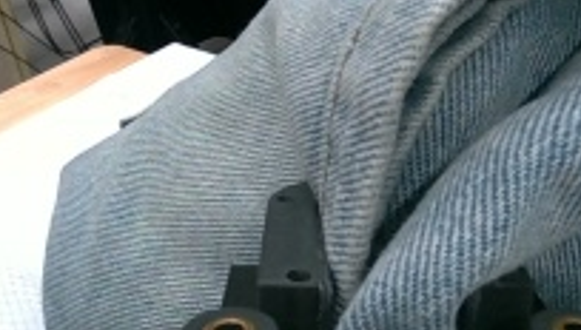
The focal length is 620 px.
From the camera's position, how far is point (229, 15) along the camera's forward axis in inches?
58.90

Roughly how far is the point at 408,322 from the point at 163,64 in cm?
53.0

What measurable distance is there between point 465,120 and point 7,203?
0.396m

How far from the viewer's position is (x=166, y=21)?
1.528 meters

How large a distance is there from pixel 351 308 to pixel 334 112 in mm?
27

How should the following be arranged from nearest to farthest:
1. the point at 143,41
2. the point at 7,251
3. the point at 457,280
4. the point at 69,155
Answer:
1. the point at 457,280
2. the point at 7,251
3. the point at 69,155
4. the point at 143,41

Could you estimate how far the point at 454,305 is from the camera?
7.4cm

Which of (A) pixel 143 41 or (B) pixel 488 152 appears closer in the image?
(B) pixel 488 152

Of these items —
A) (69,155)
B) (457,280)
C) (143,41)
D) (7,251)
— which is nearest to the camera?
(457,280)

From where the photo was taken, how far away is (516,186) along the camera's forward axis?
75 millimetres

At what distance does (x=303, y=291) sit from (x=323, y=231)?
1.3 cm

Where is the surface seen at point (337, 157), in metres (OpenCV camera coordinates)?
(0.006, -0.001, 0.083)

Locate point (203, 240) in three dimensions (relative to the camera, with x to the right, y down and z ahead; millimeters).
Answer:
(-15, 14, 111)

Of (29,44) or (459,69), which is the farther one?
(29,44)

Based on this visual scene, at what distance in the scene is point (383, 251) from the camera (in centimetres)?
8.0

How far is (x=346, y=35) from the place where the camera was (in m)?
0.088

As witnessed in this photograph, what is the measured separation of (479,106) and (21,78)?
174.5 centimetres

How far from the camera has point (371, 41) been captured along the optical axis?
8.1 centimetres

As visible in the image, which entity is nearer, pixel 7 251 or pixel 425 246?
pixel 425 246

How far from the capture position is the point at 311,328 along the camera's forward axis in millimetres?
78

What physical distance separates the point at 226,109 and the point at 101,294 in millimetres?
44

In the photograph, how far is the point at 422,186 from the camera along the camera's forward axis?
87 mm

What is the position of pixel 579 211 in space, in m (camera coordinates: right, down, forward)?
(0.036, 0.006, 0.076)
